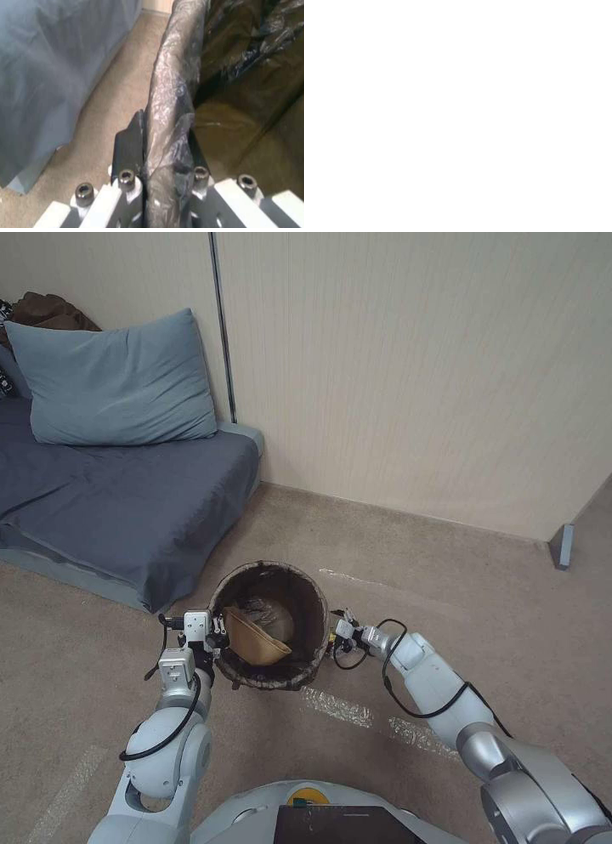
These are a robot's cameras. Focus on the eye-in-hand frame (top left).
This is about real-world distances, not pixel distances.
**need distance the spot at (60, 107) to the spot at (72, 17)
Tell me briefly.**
It comes to 135 millimeters.

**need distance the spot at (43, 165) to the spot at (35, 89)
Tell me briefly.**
It comes to 221 millimeters.

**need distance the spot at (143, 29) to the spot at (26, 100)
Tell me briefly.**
It comes to 670 millimeters.

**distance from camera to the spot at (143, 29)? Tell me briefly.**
About 916 millimeters from the camera.

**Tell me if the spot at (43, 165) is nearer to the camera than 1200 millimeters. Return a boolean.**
True

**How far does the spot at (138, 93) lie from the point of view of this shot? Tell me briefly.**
Estimated at 685 millimeters.

